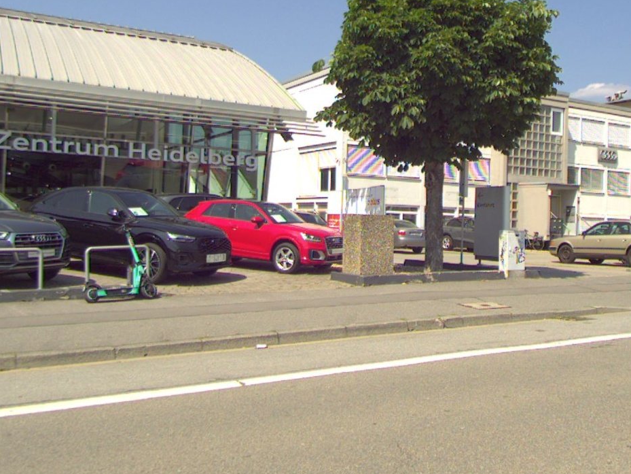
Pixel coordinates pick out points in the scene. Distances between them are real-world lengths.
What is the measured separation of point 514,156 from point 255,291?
3019 centimetres

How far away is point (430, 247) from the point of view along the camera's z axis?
48.5ft

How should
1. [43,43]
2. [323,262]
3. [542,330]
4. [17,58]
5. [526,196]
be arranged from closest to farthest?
[542,330], [323,262], [17,58], [43,43], [526,196]

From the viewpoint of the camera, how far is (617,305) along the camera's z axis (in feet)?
38.4

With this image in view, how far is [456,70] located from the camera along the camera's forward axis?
1288 centimetres

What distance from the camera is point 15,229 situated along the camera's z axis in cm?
1046

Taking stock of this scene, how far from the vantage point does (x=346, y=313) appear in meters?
9.51

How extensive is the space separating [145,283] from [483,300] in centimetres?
549

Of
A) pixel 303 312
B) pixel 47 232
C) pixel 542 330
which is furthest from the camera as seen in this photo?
pixel 47 232

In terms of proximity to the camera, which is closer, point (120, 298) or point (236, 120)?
point (120, 298)

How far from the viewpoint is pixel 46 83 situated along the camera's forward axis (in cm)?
1721

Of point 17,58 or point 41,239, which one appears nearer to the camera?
point 41,239

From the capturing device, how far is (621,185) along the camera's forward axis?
1749 inches

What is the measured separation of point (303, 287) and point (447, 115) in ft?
15.4

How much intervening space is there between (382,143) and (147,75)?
26.7ft

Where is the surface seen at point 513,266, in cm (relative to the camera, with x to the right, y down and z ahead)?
(435, 63, 1468)

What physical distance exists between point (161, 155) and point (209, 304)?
9.25 m

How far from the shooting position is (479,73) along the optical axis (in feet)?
43.2

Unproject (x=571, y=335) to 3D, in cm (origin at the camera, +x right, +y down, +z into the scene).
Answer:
(317, 116, 827)

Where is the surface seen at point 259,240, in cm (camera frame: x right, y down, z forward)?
(-123, 6, 1495)

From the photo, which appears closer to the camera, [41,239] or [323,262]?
[41,239]

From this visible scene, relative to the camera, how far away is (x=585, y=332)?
8.51 m

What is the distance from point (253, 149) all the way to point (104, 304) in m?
10.8
